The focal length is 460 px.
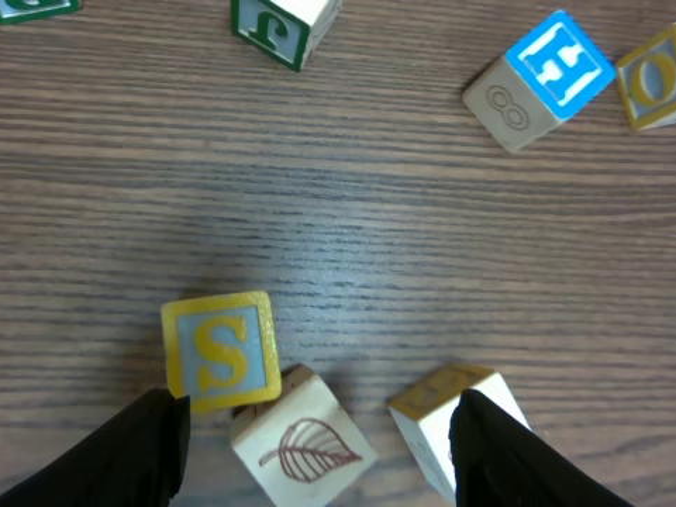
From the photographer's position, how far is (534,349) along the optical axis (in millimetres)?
174

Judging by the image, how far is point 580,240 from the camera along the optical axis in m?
0.185

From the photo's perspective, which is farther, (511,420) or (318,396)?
(318,396)

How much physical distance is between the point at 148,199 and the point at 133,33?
0.205 feet

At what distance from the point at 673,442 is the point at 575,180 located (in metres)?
0.106

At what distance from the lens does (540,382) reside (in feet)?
0.568

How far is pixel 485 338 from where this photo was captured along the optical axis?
171mm

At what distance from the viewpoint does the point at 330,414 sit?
0.413ft

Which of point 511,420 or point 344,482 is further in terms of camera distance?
point 344,482

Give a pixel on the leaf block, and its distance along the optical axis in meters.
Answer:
(302, 449), 0.123 meters

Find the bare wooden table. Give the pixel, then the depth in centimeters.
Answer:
(344, 211), 16.7 centimeters

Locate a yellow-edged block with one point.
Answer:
(445, 411)

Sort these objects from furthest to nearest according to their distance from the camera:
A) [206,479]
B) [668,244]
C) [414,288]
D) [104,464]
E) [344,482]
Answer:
[668,244], [414,288], [206,479], [344,482], [104,464]

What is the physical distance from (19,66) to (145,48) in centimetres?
4.4

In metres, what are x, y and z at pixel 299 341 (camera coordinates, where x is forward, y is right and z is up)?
(0.157, -0.014, -0.030)

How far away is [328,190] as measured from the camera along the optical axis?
0.167m

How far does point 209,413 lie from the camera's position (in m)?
0.148

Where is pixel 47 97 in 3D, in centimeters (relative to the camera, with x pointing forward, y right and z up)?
(15.1, -10.1, 5.4)

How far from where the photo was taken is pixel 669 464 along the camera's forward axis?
179mm

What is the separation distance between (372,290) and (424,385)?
3.7 cm
